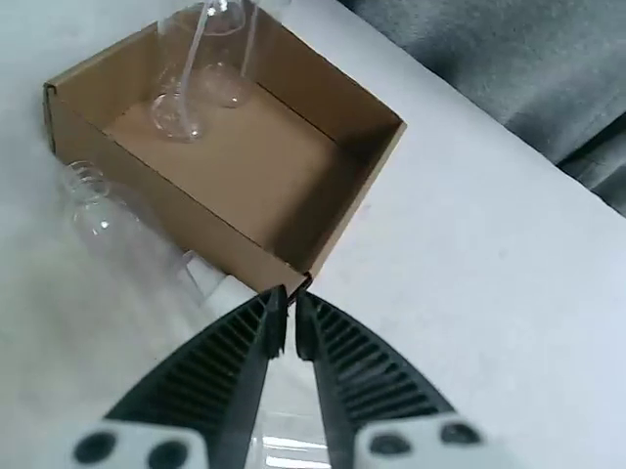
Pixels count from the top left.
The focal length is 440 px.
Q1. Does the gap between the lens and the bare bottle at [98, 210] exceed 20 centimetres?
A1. Yep.

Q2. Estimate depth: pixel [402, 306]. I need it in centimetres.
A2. 31.0 centimetres, roughly.

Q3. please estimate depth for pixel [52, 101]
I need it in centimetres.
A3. Looks like 22.1 centimetres.

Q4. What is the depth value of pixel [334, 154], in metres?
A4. Around 0.351 metres.

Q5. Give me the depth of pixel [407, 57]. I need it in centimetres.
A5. That's 47.3 centimetres.

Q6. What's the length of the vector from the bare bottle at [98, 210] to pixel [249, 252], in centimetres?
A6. Close to 8.6 centimetres.

